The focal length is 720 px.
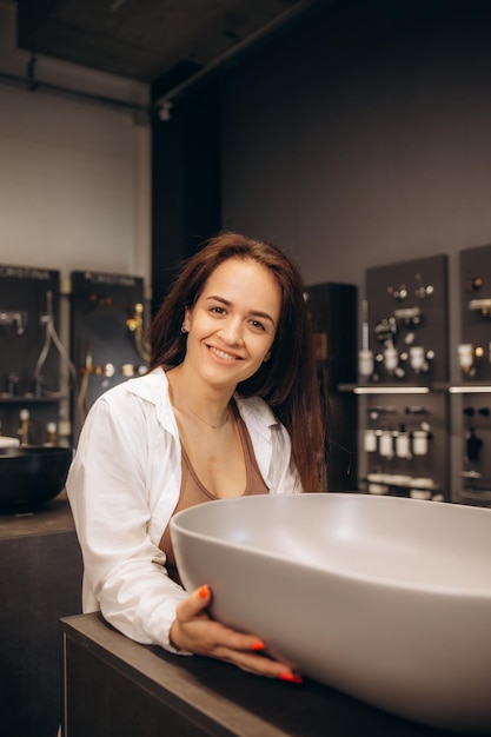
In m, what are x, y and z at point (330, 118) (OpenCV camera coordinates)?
(0.67, -1.98, 5.68)

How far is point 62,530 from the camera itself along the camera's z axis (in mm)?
1856

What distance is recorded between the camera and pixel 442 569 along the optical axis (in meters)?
1.01

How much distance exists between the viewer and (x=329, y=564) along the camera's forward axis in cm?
114

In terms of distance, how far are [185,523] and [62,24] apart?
602 cm

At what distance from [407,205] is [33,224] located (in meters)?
3.42

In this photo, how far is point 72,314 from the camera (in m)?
6.37

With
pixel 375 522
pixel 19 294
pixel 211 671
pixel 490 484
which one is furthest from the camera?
pixel 19 294

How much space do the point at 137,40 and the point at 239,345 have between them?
18.6ft

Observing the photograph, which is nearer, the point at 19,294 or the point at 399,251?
the point at 399,251

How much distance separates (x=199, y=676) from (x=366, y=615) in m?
0.31

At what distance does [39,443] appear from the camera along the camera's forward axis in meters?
6.07

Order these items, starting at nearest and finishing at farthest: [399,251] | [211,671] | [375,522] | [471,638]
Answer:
[471,638] → [211,671] → [375,522] → [399,251]

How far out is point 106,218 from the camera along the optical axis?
697cm

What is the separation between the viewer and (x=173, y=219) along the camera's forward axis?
6.63 metres

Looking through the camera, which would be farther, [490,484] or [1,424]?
[1,424]

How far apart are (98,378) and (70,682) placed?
5.50m

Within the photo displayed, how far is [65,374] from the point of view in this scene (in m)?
6.44

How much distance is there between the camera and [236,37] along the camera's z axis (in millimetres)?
5926

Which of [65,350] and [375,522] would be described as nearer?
[375,522]

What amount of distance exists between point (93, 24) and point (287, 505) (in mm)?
5864

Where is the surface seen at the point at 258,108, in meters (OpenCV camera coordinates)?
(0.12, -2.33, 6.43)

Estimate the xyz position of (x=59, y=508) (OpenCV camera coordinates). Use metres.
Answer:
(-0.56, 0.42, 2.16)
